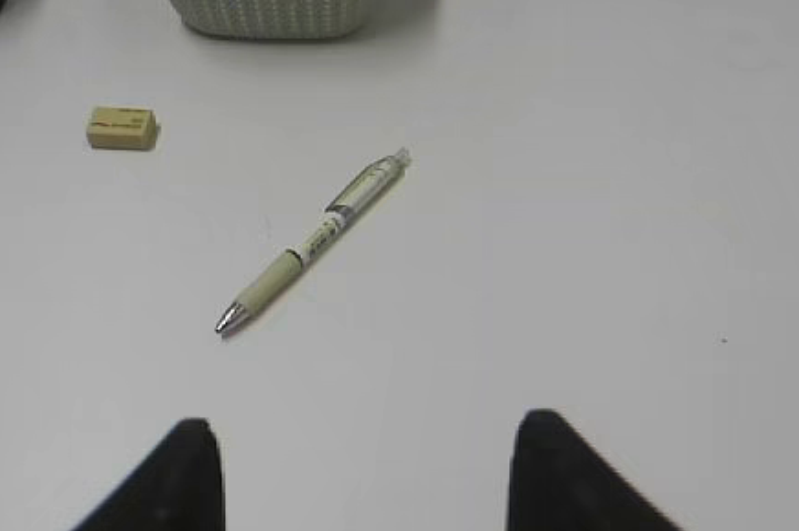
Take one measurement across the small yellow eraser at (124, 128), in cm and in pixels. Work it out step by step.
Real span: about 3.6 cm
Opposite edges: (86, 127), (156, 130)
Span in pixels = sqrt((156 - 86)^2 + (130 - 127)^2) = 70 px
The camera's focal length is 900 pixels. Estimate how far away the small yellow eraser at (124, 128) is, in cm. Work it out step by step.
Depth = focal length * real span / span in pixels = 900 * 3.6 / 70 = 46.3 cm
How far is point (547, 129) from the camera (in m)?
0.491
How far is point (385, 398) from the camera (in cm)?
38.7
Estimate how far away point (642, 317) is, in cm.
41.3
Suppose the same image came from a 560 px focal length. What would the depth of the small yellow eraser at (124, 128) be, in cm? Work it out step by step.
Depth = focal length * real span / span in pixels = 560 * 3.6 / 70 = 28.8 cm
